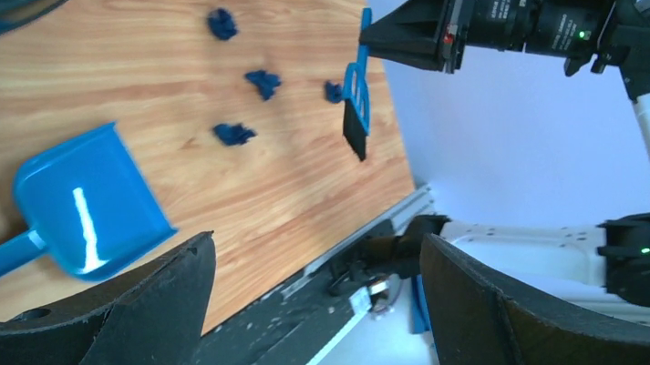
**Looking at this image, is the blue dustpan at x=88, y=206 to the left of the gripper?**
yep

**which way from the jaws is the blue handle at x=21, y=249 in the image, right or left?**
left

